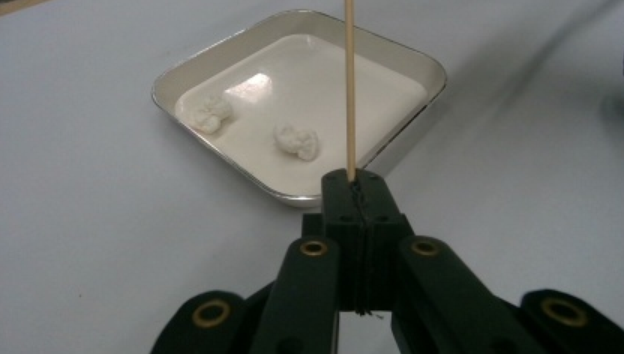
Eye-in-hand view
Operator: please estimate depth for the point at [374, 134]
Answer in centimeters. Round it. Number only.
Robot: 20
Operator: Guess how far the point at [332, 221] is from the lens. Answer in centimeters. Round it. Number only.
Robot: 8
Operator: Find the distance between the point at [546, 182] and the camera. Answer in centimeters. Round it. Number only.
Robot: 17
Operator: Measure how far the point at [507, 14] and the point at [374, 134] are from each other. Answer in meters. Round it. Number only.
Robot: 0.21
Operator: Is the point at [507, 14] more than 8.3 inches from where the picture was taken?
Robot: Yep
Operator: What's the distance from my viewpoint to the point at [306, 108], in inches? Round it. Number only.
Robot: 8
